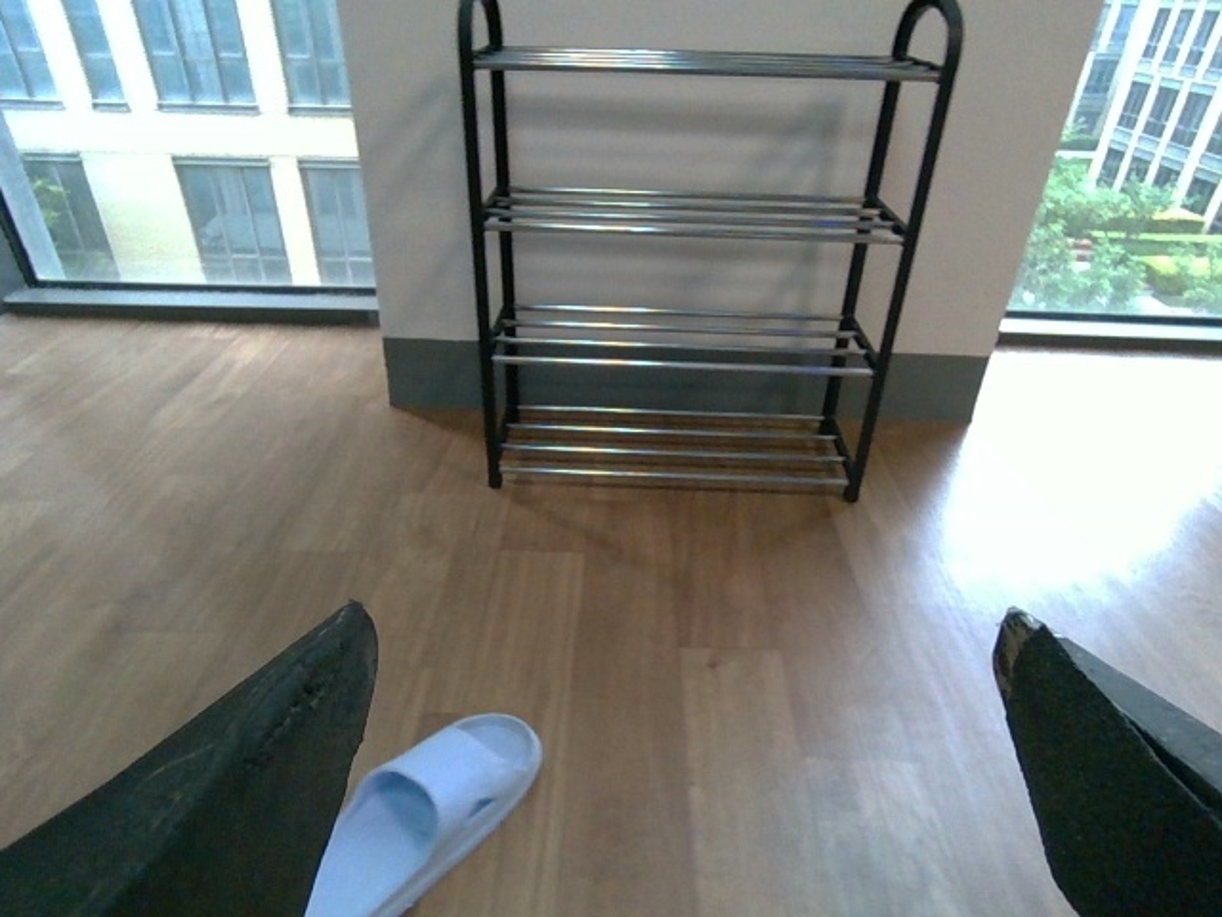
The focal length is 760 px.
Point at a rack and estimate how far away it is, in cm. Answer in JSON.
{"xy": [621, 444], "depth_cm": 113.9}
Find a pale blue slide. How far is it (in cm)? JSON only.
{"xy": [422, 810], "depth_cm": 59.2}
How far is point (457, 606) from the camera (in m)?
0.812
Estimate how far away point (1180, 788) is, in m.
0.069
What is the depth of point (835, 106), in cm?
100.5
